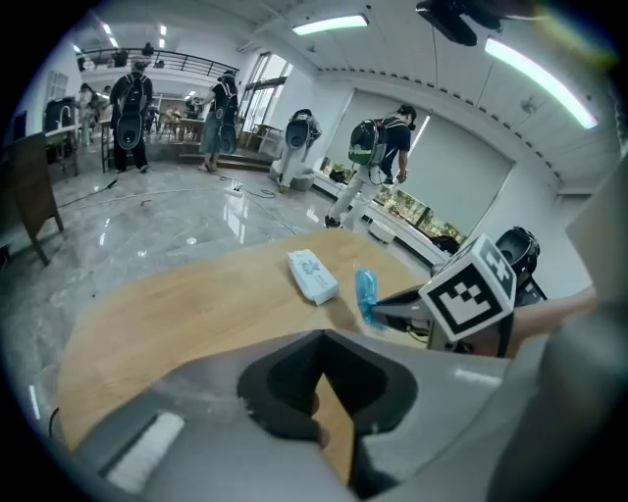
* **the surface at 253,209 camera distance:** 54.9 in
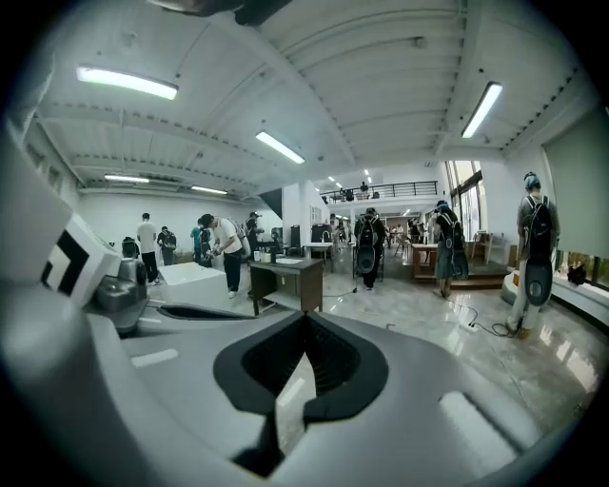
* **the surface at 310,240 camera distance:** 159.3 in
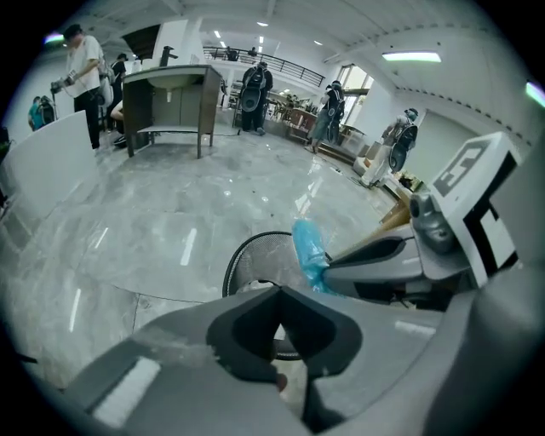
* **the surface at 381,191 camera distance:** 92.6 in
